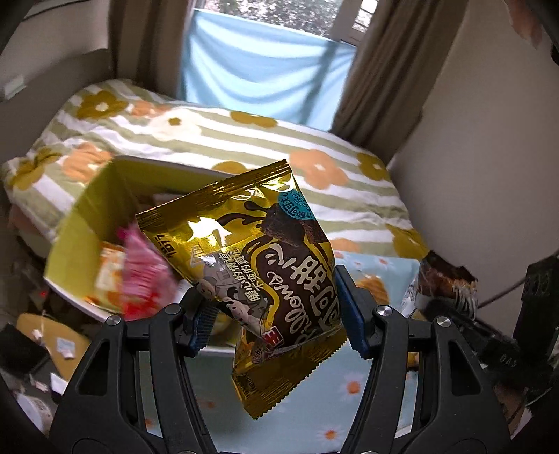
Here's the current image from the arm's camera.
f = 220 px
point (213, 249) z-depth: 9 centimeters
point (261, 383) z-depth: 10 centimeters
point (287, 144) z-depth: 112 centimeters
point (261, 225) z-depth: 10 centimeters
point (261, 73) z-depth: 122 centimeters
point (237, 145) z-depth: 102 centimeters
